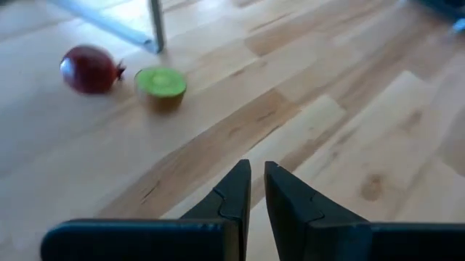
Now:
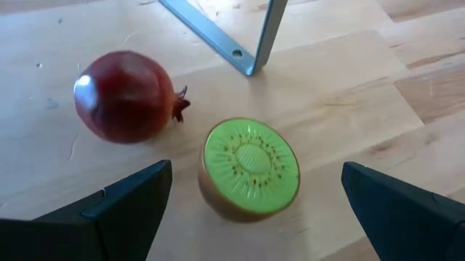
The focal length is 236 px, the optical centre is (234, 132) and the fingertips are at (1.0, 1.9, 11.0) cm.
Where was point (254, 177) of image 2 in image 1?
[165, 85]
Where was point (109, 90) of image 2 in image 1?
[81, 63]
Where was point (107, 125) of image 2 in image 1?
[83, 82]
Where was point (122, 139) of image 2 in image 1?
[92, 90]
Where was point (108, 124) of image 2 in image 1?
[84, 81]
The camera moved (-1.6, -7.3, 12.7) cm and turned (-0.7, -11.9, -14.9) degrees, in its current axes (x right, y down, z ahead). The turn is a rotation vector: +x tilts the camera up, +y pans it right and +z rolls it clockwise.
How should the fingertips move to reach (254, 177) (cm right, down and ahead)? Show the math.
In image 1: (165, 85)
Lens distortion: small
Corrected for the turn = (165, 85) rotated by (0.7, 11.9, 14.9) degrees = (229, 74)
Disparity in y = 74 - 177 = -103 px
Pixels from centre = 74 - 132 = -58 px
Depth = (focal length × move down - pixels from centre × move ahead) / disparity = (236 × (-7.3) - (-58) × 12.7) / (-103) = (-1722.8 - (-736.6)) / (-103) = -986.2 / (-103) = 9.6 cm
Right of the camera = (x - centre x) × depth / focal length = (254 - 234) × 9.6 / 236 = 0.8 cm
Down from the camera = (y - centre y) × depth / focal length = (177 - 132) × 9.6 / 236 = 1.8 cm
From the fingertips = (right, down, depth) - fingertips = (0.8, 1.8, 9.6) - (1.0, 1.9, 11.0) = (-0.2, -0.1, -1.4) cm
Is that point where the fingertips would close? yes
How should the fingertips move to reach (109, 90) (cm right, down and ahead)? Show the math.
In image 1: (81, 63)
Lens distortion: small
Corrected for the turn = (81, 63) rotated by (0.7, 11.9, 14.9) degrees = (162, 39)
Disparity in x = 162 - 109 = 53 px
Pixels from centre = 162 - 234 = -72 px
Depth = (focal length × move right - pixels from centre × move ahead) / disparity = (236 × (-1.6) - (-72) × 12.7) / 53 = (-377.6 - (-914.4)) / 53 = 536.8 / 53 = 10.1 cm
Right of the camera = (x - centre x) × depth / focal length = (109 - 234) × 10.1 / 236 = -5.3 cm
Down from the camera = (y - centre y) × depth / focal length = (90 - 132) × 10.1 / 236 = -1.8 cm
From the fingertips = (right, down, depth) - fingertips = (-5.3, -1.8, 10.1) - (1.0, 1.9, 11.0) = (-6.3, -3.7, -0.9) cm
Is that point where the fingertips would close? no
